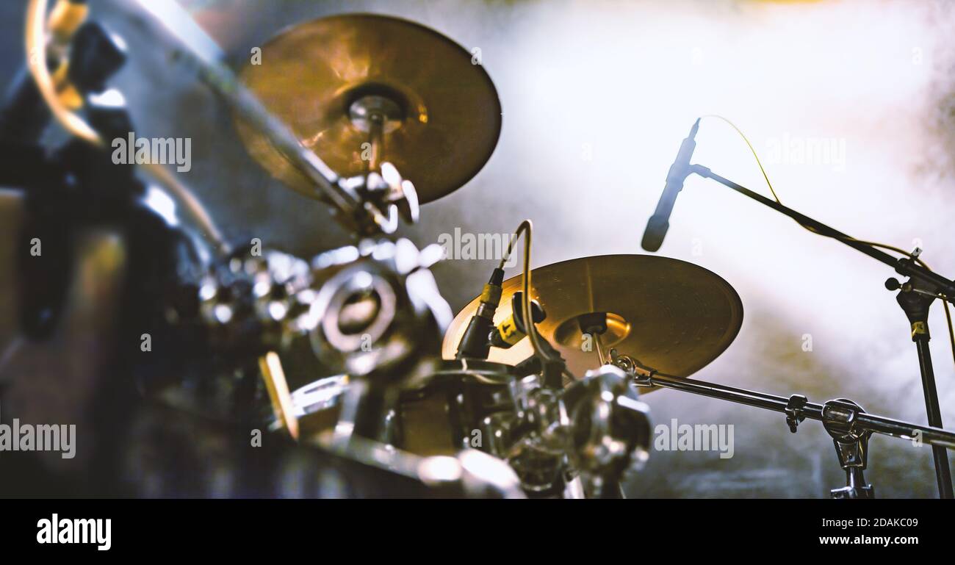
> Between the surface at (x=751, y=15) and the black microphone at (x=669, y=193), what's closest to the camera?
The black microphone at (x=669, y=193).
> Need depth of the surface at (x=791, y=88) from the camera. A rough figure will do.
6 feet.
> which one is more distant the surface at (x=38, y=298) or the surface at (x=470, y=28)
The surface at (x=470, y=28).
